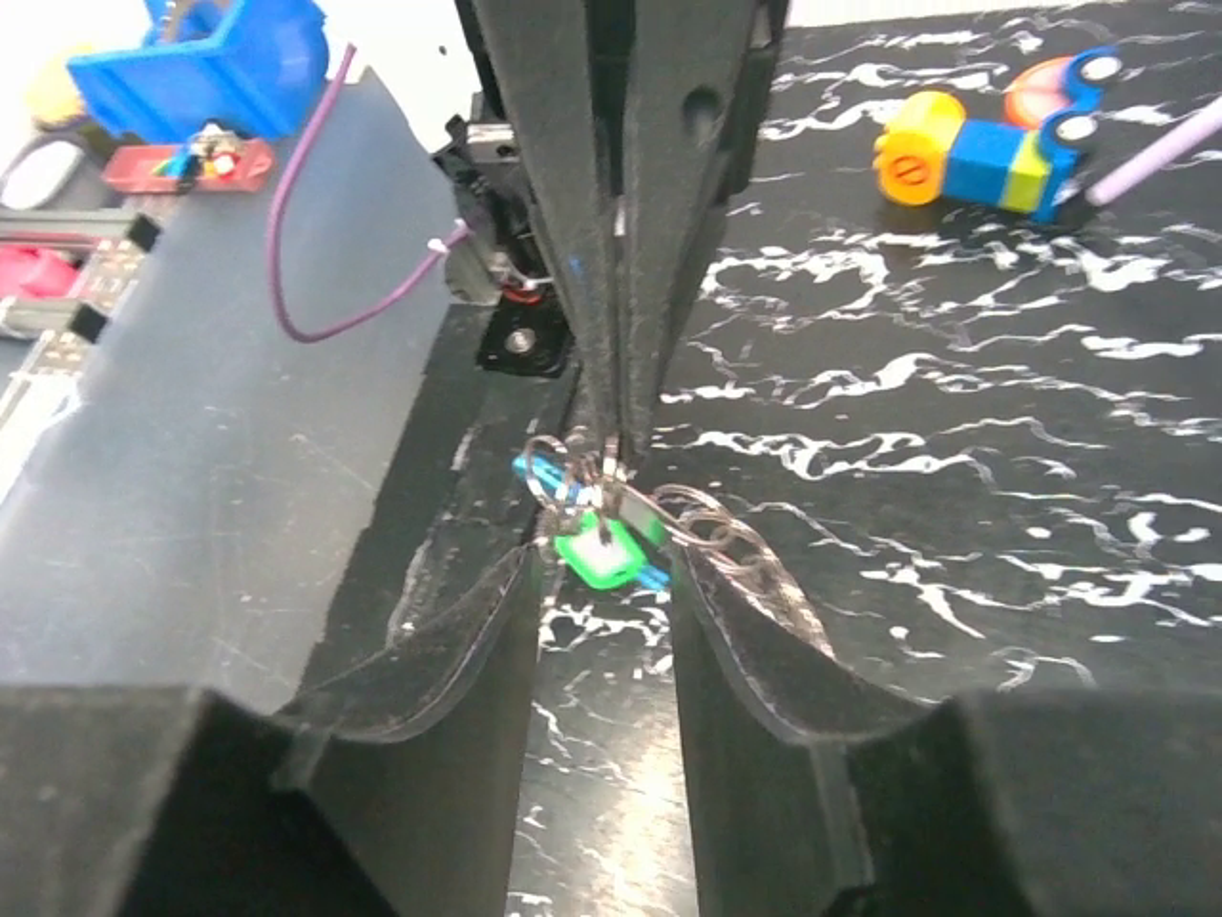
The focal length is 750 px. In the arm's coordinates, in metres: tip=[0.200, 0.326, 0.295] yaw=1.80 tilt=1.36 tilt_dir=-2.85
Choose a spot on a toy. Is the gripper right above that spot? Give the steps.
Toy: at (936, 153)
Where the gripper would land: (756, 747)
Gap right in the image ≈ 0.144 m
Gap up in the image ≈ 0.332 m
Image right, in the arm's axes = (cos(yaw), sin(yaw)) = (cos(1.80), sin(1.80)) = (-0.227, 0.974)
Image up, in the arm's axes = (-sin(yaw), cos(yaw)) = (-0.974, -0.227)
Move = gap right · image right + gap up · image up = 0.144 · (-0.227, 0.974) + 0.332 · (-0.974, -0.227) = (-0.356, 0.065) m
Target = tip + move = (0.200, 0.326) + (-0.356, 0.065) = (-0.156, 0.391) m
Distance to move = √((-0.356)² + 0.065²) = 0.362 m
Lined up (within 0.02 m)? 0.362 ≥ 0.02, so no
